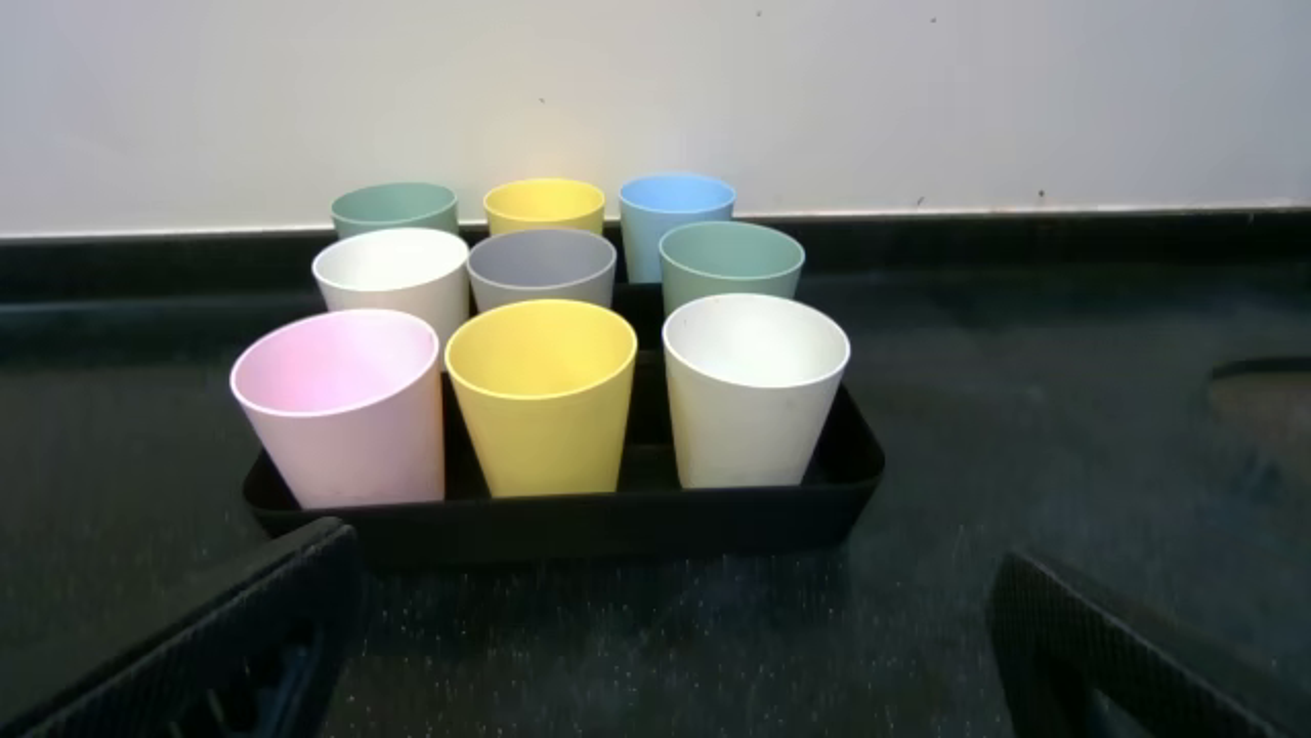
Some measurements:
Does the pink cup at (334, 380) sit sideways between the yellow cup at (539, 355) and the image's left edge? Yes.
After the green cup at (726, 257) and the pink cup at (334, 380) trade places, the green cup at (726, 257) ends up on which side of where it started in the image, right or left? Left.
